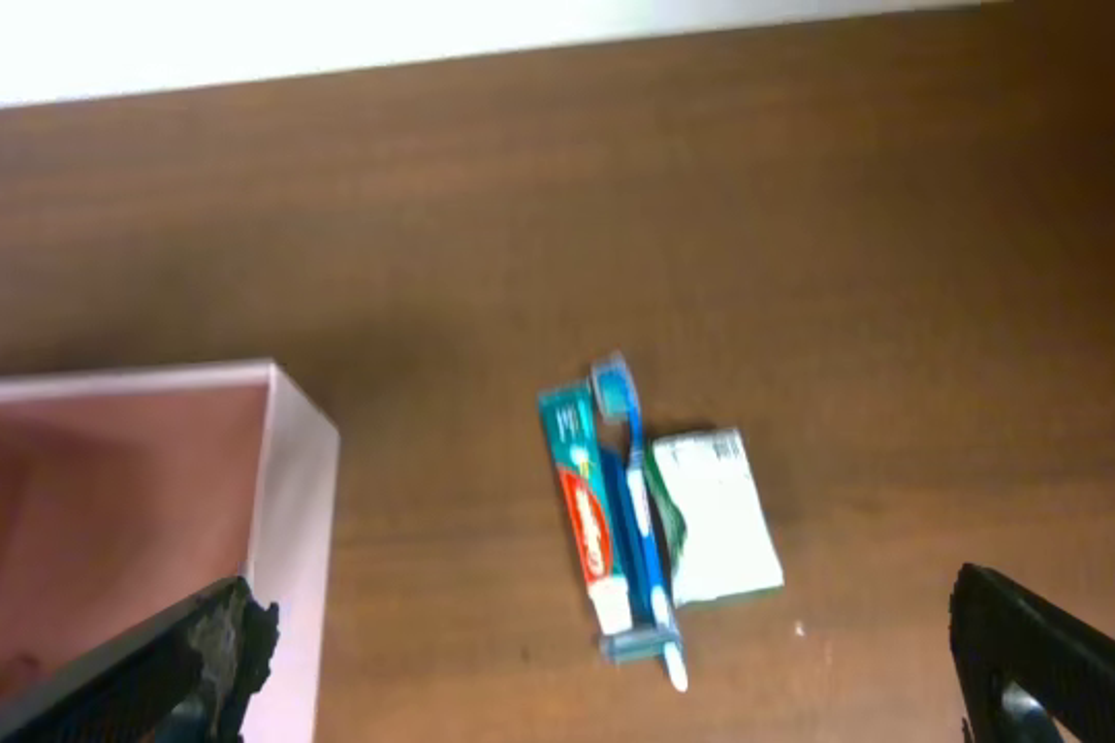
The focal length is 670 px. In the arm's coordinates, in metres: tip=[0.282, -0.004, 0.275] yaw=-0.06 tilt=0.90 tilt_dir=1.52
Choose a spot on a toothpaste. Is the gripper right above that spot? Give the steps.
Toothpaste: pixel (583, 506)
Spot straight below the gripper: (588, 686)
Error right in the picture ≈ -0.002 m
Error up in the picture ≈ 0.090 m
Picture right, in the arm's axes = (cos(yaw), sin(yaw)) = (cos(-0.06), sin(-0.06)) = (0.998, -0.060)
Picture up, in the arm's axes = (-sin(yaw), cos(yaw)) = (0.060, 0.998)
Move = error right * picture right + error up * picture up = -0.002 * (0.998, -0.060) + 0.090 * (0.060, 0.998) = (0.003, 0.090) m
New position = tip + move = (0.282, -0.004) + (0.003, 0.090) = (0.285, 0.086) m
Distance to move = sqrt(0.003^2 + 0.090^2) = 0.090 m
Lined up (within 0.02 m)? 0.090 >= 0.02, so no
